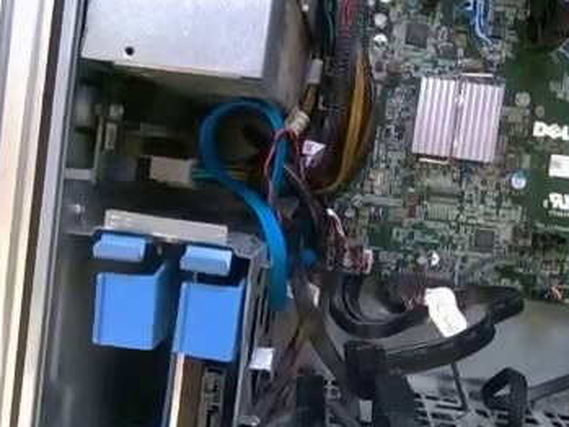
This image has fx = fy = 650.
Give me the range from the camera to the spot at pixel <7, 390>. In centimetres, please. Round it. 41 cm, roughly.
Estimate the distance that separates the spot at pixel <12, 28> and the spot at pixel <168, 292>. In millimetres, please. Roughly 241 mm.
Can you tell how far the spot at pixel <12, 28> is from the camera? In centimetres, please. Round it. I'd estimate 39 cm.
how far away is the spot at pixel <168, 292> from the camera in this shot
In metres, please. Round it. I'd say 0.24 m.
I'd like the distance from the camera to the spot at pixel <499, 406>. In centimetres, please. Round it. Estimated at 34 cm.
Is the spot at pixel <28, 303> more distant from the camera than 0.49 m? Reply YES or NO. NO
